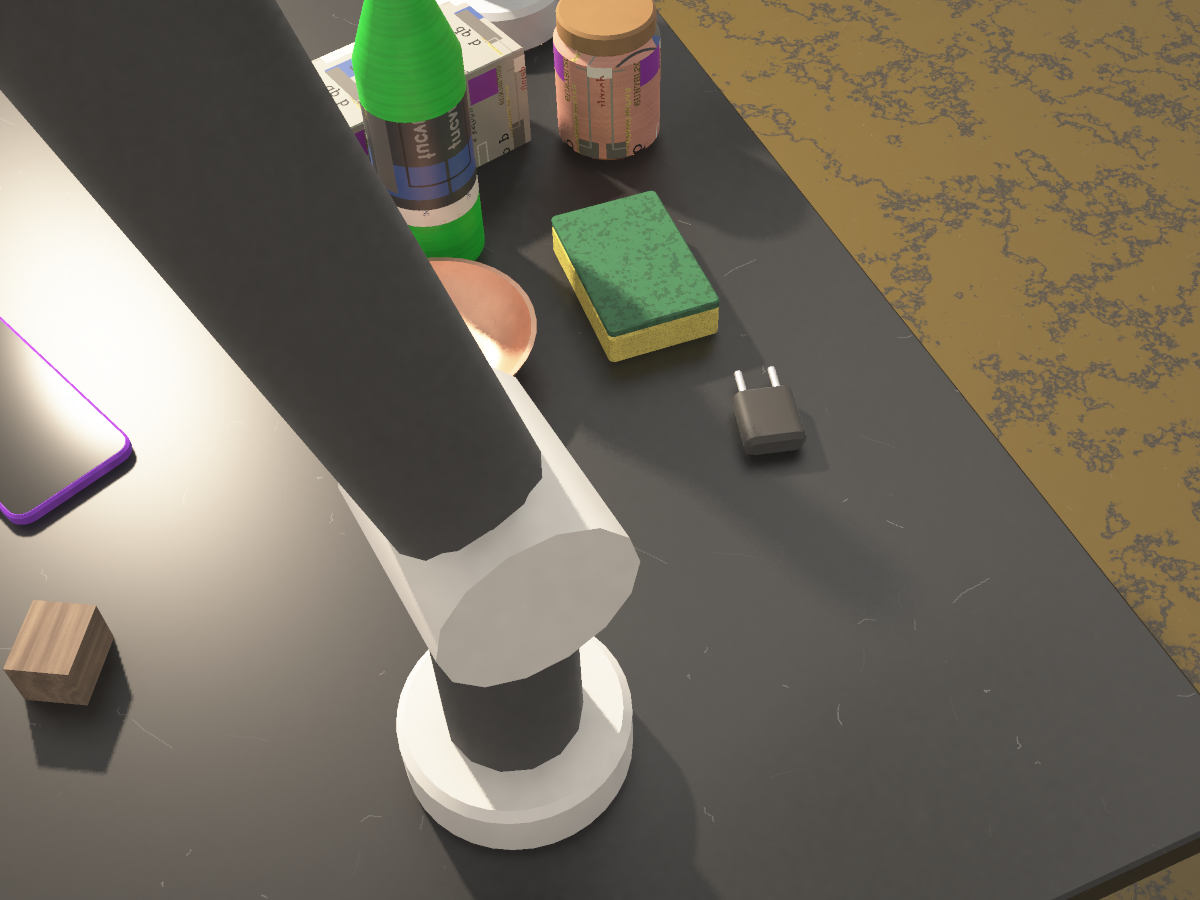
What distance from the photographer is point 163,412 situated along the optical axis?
783 mm

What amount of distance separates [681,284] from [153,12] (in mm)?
535

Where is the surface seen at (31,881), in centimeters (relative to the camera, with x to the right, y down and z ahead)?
(-25.0, 19.0, 61.3)

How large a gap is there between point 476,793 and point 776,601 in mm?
186

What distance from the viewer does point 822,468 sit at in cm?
74.6

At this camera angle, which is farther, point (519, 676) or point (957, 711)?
point (957, 711)

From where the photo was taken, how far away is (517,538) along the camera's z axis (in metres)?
0.459

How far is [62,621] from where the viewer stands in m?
0.663

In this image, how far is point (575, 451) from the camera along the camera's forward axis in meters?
0.757

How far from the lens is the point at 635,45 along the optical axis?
84.5cm

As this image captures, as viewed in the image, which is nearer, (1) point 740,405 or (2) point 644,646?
(2) point 644,646

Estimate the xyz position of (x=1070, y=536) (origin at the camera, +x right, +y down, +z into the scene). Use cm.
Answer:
(24.1, 4.4, 71.4)

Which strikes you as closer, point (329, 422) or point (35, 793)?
point (329, 422)

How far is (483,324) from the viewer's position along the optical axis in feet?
2.658

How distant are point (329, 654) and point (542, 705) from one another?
0.158 m

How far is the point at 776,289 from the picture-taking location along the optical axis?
2.728 ft

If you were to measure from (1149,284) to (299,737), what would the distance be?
1.380 meters
